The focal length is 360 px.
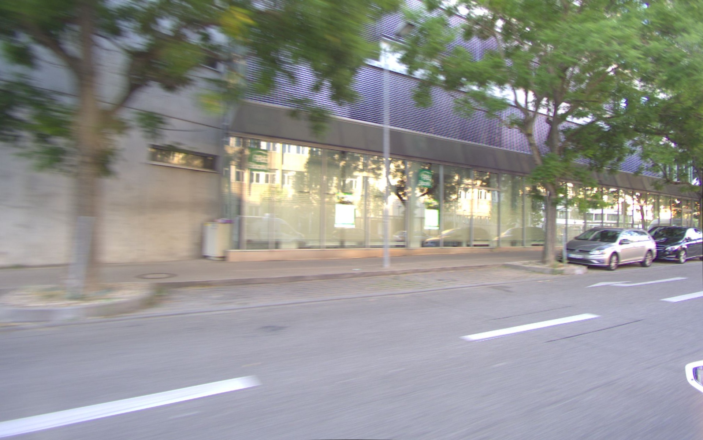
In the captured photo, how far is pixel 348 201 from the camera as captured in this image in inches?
521

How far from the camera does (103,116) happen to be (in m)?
6.25

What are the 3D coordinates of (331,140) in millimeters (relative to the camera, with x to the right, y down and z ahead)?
(-809, -2748, 12602)

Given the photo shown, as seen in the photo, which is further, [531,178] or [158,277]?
[531,178]

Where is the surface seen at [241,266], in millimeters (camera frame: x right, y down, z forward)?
(-3061, 1141, 9748)

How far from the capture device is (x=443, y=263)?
1168 centimetres

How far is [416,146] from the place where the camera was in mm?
13686

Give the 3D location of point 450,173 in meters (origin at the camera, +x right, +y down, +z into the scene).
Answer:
(4.53, -2.22, 16.97)

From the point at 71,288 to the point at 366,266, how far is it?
6.96 metres

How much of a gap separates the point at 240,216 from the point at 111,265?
3.56 metres

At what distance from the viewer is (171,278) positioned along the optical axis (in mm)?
7714

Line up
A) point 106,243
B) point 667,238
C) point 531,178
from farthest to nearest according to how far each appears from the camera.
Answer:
point 667,238, point 531,178, point 106,243

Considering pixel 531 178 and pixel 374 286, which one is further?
pixel 531 178

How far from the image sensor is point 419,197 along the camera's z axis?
1535cm

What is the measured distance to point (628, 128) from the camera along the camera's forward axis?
11.5 m

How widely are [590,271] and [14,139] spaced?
50.1 ft

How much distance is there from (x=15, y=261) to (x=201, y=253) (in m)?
4.30

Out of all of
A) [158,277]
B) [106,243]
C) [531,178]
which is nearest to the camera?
[158,277]

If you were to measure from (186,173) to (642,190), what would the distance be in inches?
1105

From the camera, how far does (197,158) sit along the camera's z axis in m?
13.6

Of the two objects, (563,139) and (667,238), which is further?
(667,238)

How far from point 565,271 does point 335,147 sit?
8.58 meters

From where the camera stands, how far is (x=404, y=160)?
1453 centimetres
